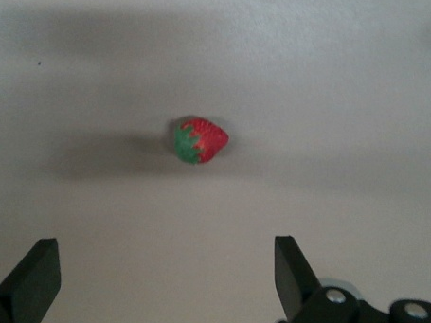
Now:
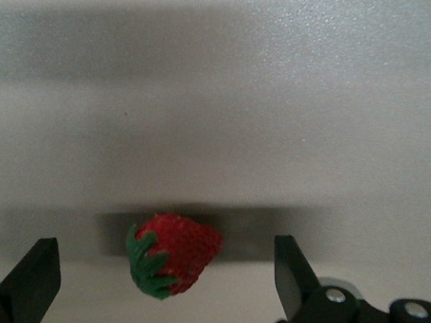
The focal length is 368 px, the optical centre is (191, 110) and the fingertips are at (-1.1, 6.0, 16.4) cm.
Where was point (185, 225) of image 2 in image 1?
[210, 126]
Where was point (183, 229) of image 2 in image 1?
[208, 128]
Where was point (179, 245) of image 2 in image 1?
[207, 135]
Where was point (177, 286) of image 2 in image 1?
[204, 156]
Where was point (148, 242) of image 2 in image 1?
[189, 131]
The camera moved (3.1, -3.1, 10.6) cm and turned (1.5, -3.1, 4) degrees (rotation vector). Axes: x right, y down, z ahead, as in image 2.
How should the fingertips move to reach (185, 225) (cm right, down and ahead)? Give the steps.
In image 1: (210, 126)
Lens distortion: small
Corrected for the turn = (210, 126) rotated by (-1.5, 3.1, -4) degrees = (231, 134)
Shift in y = 134 - 225 = -91 px
Pixels from centre = 134 - 110 = 24 px
Depth = (focal length * move down - pixels from centre * move ahead) / shift = (368 * (-3.1) - 24 * 10.6) / (-91) = (-1140.8 - 254.4) / (-91) = -1395.2 / (-91) = 15.3 cm
Right of the camera = (x - centre x) * depth / focal length = (185 - 191) * 15.3 / 368 = -0.2 cm
Down from the camera = (y - centre y) * depth / focal length = (225 - 110) * 15.3 / 368 = 4.8 cm
From the fingertips = (right, down, depth) - fingertips = (-0.2, 4.8, 15.3) - (-1.1, 6.0, 16.4) = (0.9, -1.2, -1.1) cm
Is that point where the fingertips would close? maybe
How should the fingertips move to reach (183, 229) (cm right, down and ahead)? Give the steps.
In image 1: (208, 128)
Lens distortion: small
Corrected for the turn = (208, 128) rotated by (-1.5, 3.1, -4) degrees = (230, 136)
Shift in y = 136 - 229 = -93 px
Pixels from centre = 136 - 110 = 26 px
Depth = (focal length * move down - pixels from centre * move ahead) / shift = (368 * (-3.1) - 26 * 10.6) / (-93) = (-1140.8 - 275.6) / (-93) = -1416.4 / (-93) = 15.2 cm
Right of the camera = (x - centre x) * depth / focal length = (183 - 191) * 15.2 / 368 = -0.3 cm
Down from the camera = (y - centre y) * depth / focal length = (229 - 110) * 15.2 / 368 = 4.9 cm
From the fingertips = (right, down, depth) - fingertips = (-0.3, 4.9, 15.2) - (-1.1, 6.0, 16.4) = (0.8, -1.1, -1.2) cm
Is that point where the fingertips would close? maybe
